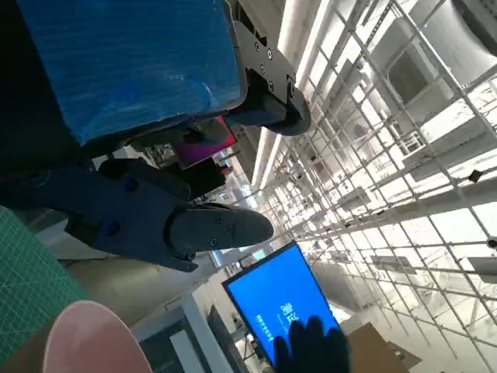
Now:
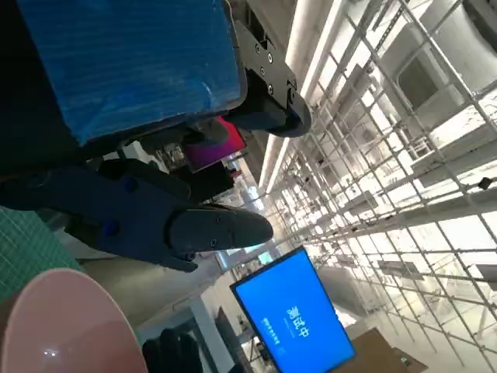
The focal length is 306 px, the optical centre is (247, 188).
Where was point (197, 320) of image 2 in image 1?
[189, 319]
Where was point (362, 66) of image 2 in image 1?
[352, 62]
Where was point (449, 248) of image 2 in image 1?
[441, 241]
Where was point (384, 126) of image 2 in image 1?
[374, 121]
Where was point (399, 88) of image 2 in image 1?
[389, 84]
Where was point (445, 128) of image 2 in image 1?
[435, 122]
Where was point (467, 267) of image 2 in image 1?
[458, 260]
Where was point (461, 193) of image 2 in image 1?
[452, 187]
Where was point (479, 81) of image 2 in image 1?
[468, 75]
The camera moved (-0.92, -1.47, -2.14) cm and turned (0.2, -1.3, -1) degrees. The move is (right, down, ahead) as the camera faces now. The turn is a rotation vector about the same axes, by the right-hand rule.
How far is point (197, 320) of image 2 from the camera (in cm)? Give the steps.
In image 1: (189, 319)
Lens distortion: small
With the camera's turn undone = (189, 319) rotated by (-0.2, 1.3, 1) degrees = (194, 319)
Parallax in x = 194 - 197 = -3 px, too small to triangulate
Estimated depth: about 103.9 cm
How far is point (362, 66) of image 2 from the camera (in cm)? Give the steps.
In image 1: (352, 62)
Lens distortion: small
With the camera's turn undone = (352, 62) rotated by (-0.2, 1.3, 1) degrees = (362, 64)
Parallax in y = 64 - 66 = -2 px, too small to triangulate
Estimated depth: about 315.0 cm
